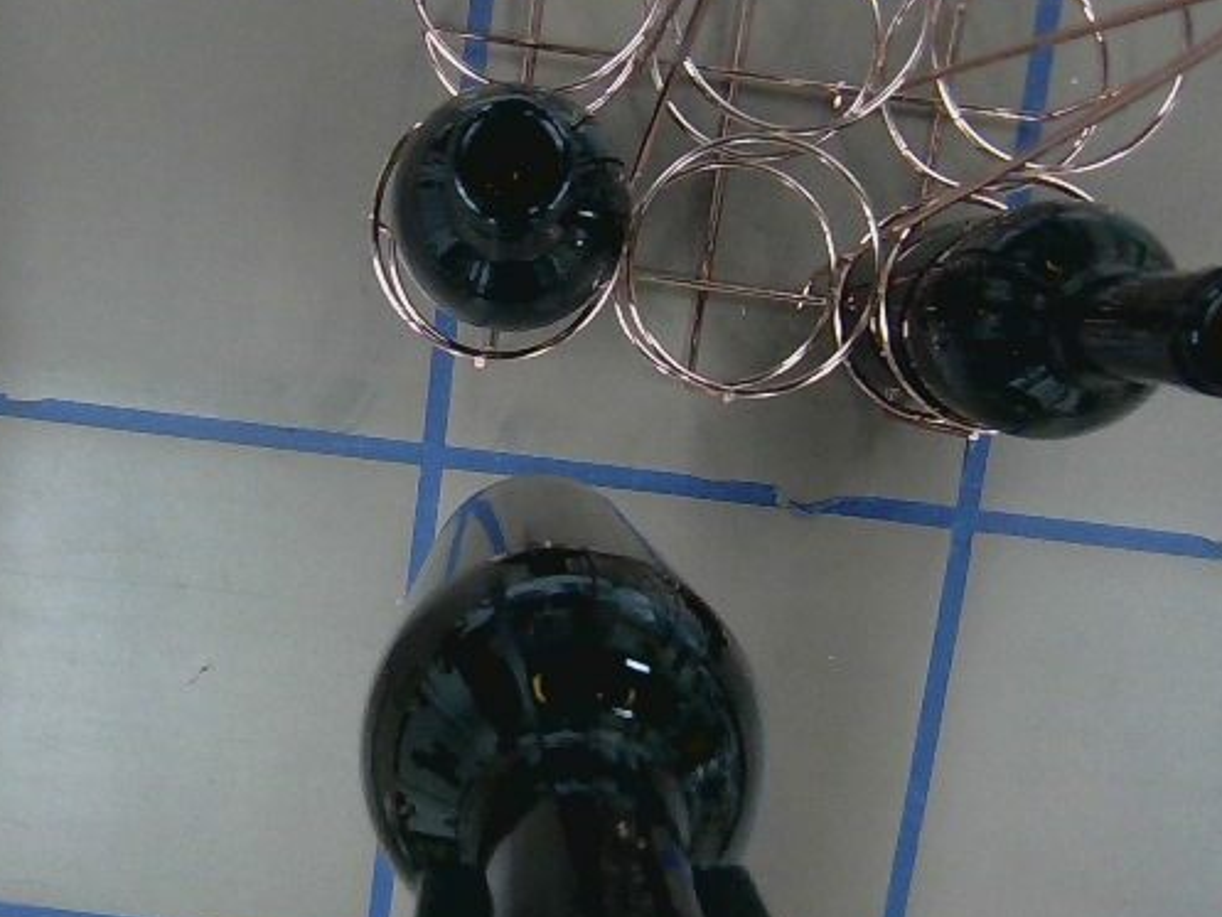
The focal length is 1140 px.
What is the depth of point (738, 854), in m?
0.188
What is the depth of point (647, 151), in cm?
47.8
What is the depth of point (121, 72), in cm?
48.3
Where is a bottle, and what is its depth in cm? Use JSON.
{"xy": [507, 207], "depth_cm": 24.1}
